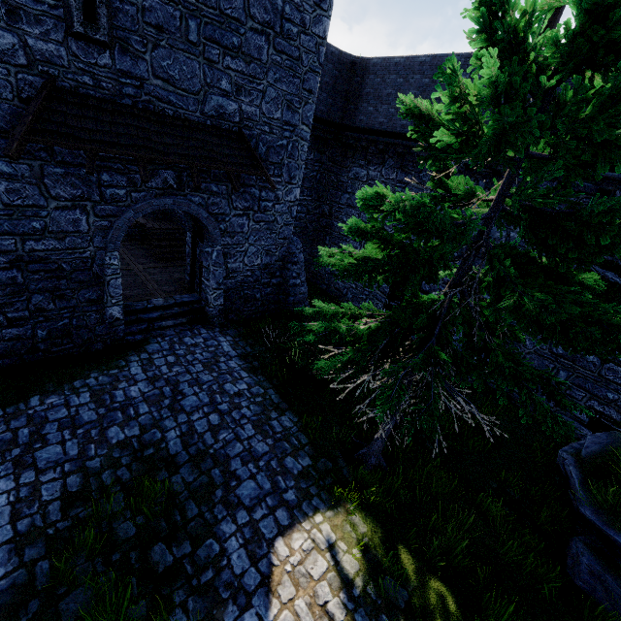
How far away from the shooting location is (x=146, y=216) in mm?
16094

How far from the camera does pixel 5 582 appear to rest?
440 cm

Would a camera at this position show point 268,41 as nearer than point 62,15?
No

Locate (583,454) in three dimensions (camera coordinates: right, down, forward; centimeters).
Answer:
(613, 323, 696)

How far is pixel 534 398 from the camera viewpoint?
4043 mm

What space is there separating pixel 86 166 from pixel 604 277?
14.0 meters

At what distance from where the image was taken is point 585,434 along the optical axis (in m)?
10.1

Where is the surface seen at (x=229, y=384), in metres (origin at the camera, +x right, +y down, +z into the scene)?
(-2.26, 2.07, 8.66)

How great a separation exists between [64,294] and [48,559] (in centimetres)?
597

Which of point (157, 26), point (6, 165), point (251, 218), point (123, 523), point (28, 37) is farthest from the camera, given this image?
point (251, 218)

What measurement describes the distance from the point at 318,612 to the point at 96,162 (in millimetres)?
10109

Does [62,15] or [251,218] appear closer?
[62,15]

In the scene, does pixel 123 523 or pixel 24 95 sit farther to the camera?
pixel 24 95

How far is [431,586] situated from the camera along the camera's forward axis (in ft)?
17.4

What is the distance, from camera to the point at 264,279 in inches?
496

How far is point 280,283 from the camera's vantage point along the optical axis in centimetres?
1320

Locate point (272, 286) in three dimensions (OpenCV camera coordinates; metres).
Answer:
(-1.61, -1.00, 13.02)

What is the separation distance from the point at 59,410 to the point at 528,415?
8864 millimetres

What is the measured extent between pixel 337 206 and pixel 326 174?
5.46ft

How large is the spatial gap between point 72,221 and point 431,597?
1086 cm

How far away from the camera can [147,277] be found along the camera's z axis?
12.5 m

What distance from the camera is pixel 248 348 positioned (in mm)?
10719

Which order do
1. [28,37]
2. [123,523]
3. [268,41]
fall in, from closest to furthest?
[123,523] < [28,37] < [268,41]
